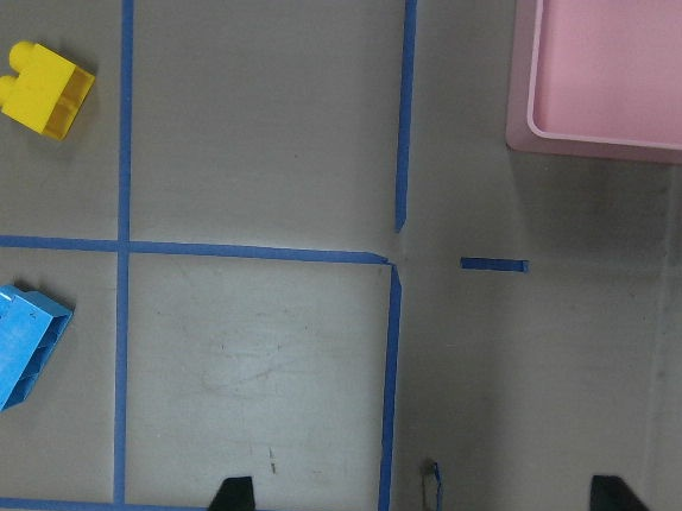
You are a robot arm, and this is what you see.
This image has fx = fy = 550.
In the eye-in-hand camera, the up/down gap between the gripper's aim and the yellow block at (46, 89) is 0.183 meters up.
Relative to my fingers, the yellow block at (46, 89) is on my left.
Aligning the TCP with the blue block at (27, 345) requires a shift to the left.
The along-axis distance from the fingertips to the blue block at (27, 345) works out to 0.288 meters.
